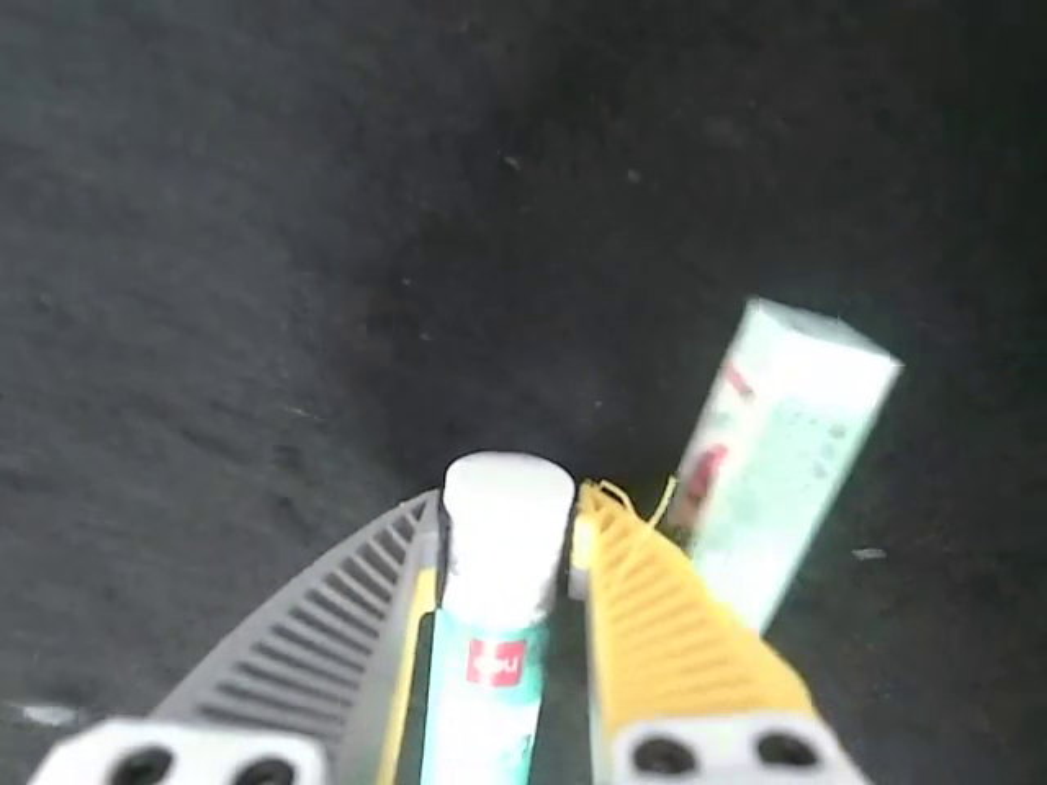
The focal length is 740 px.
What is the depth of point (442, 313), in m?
0.114
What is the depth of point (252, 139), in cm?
10.4
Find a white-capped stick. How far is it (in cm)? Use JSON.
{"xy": [491, 654], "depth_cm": 11.4}
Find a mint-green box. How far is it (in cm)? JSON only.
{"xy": [782, 458], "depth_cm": 10.7}
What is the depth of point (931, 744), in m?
0.147
